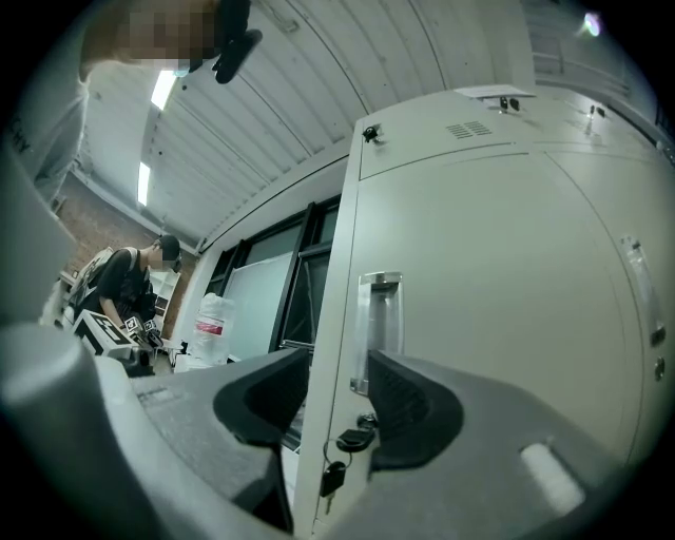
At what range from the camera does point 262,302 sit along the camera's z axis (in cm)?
159.5

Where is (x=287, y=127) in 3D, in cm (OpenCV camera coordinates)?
(-51.4, -143.6, 124.8)

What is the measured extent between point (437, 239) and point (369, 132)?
0.961 ft

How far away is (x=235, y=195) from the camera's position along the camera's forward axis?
209.3 centimetres

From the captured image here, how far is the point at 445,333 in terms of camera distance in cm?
10.1

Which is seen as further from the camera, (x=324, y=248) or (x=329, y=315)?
(x=324, y=248)

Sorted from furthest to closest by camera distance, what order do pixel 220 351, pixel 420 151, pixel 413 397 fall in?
pixel 220 351
pixel 420 151
pixel 413 397

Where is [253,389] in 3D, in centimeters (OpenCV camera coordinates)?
(-3.7, 5.3, 5.5)

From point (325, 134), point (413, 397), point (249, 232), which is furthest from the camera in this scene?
point (249, 232)

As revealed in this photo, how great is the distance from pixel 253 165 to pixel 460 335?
235.2 centimetres

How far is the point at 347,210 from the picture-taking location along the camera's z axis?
0.744ft

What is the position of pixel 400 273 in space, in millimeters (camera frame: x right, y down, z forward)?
(58, 4, 142)

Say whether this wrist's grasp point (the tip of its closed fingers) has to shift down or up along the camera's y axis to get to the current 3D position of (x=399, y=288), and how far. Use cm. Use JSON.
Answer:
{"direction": "up", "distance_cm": 3.6}

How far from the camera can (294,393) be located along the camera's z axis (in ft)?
0.274

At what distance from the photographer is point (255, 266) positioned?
2.036 metres

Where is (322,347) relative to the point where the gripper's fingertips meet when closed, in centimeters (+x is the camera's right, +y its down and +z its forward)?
(-0.9, 2.6, 4.4)

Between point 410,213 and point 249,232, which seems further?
point 249,232

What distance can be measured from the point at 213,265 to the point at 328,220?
110.99 inches

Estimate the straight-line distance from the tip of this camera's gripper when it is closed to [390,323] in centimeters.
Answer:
5.5

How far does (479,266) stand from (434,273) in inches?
1.55

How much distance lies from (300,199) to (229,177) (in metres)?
1.166

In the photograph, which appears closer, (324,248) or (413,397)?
(413,397)

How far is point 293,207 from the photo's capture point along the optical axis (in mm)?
1884

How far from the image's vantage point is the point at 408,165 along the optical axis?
0.673 ft

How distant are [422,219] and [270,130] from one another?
76.86 inches

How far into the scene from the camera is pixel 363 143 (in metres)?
0.320

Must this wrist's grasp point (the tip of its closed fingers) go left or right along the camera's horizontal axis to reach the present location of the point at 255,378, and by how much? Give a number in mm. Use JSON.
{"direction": "left", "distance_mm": 31}
